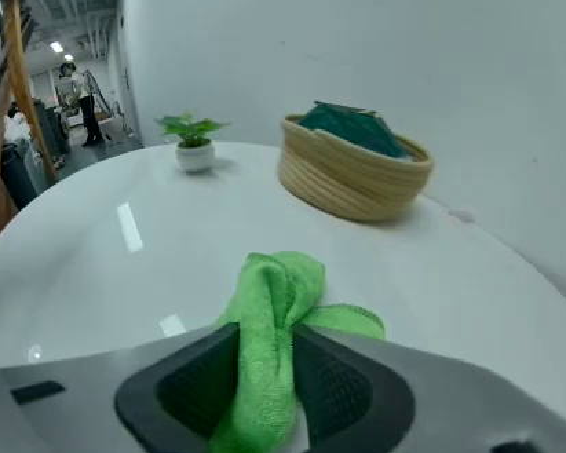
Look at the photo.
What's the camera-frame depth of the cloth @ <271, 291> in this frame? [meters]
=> 0.115 m
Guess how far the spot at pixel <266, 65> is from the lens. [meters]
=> 0.439 m
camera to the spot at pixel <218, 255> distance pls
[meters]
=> 0.186 m
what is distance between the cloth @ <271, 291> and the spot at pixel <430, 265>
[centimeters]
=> 18.2 cm
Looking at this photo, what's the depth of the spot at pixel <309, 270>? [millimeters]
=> 138 mm
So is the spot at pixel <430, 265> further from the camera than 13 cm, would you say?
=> Yes
